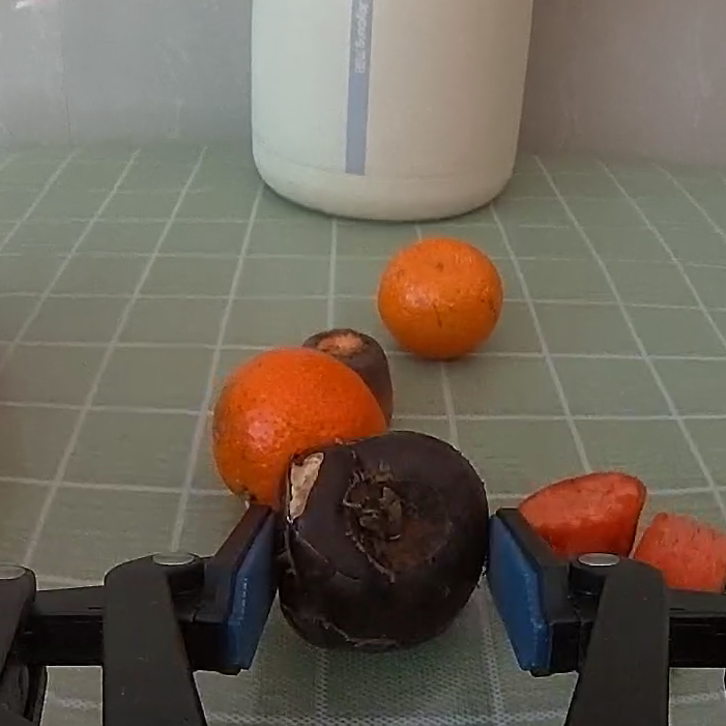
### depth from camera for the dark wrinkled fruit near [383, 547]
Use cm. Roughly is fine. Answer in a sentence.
The camera sees the dark wrinkled fruit near [383, 547] at a depth of 12 centimeters.

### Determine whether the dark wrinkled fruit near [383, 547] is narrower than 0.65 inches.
No

